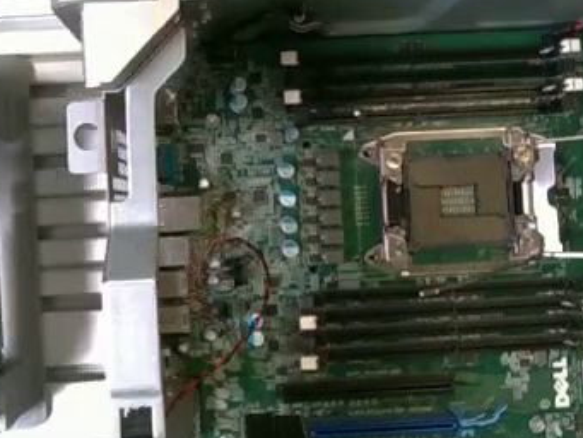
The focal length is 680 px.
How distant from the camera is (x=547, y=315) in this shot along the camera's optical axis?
0.377 meters

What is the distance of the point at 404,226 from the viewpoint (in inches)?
14.53

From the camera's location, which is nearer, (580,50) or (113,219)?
(113,219)

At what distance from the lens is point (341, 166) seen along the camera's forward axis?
0.367 m

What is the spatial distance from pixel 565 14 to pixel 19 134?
298 millimetres

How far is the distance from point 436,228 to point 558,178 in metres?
0.071

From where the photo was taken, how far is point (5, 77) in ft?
1.183

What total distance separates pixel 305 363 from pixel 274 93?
0.143 m

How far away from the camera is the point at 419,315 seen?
0.371 m

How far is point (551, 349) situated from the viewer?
0.377m

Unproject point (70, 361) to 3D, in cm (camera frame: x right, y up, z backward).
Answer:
(-12.4, -8.0, -37.2)

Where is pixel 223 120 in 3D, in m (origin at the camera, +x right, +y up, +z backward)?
(-0.037, 0.053, -0.360)

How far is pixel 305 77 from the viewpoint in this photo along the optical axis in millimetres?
356

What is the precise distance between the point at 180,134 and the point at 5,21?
0.407 ft

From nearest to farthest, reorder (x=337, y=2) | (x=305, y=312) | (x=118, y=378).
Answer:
1. (x=118, y=378)
2. (x=337, y=2)
3. (x=305, y=312)

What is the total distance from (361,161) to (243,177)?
0.211ft

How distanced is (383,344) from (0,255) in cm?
21.3

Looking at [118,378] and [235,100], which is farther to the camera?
[235,100]

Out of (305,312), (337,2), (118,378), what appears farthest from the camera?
(305,312)

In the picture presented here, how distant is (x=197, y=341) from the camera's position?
36.0 centimetres

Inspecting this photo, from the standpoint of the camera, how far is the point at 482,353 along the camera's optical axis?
0.377 meters

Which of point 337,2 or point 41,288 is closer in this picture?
point 337,2

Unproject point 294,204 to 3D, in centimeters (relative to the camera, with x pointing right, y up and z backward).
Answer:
(0.1, 0.8, -36.4)
